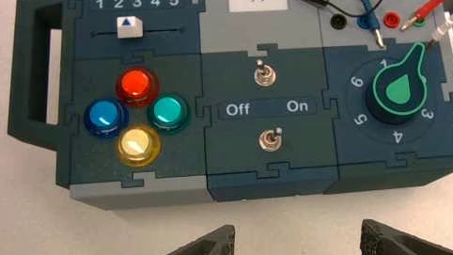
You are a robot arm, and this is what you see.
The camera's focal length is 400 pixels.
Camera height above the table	37.6 centimetres.
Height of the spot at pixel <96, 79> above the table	8.6 centimetres.
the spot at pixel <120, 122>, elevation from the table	9.0 centimetres.
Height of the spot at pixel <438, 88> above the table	8.5 centimetres.
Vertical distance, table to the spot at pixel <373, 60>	8.5 centimetres.
